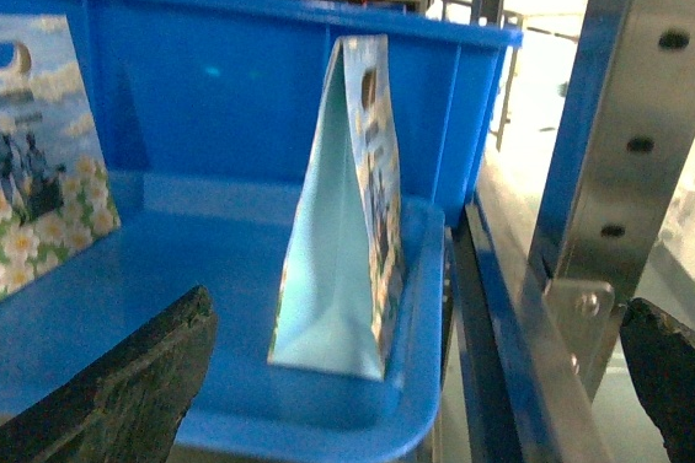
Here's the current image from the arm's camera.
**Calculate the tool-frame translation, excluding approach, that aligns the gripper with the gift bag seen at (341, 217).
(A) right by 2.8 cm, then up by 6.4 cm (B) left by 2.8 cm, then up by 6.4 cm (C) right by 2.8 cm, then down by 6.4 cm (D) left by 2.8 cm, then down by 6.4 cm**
(D) left by 2.8 cm, then down by 6.4 cm

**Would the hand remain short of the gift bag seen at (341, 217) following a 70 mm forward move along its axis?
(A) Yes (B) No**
(A) Yes

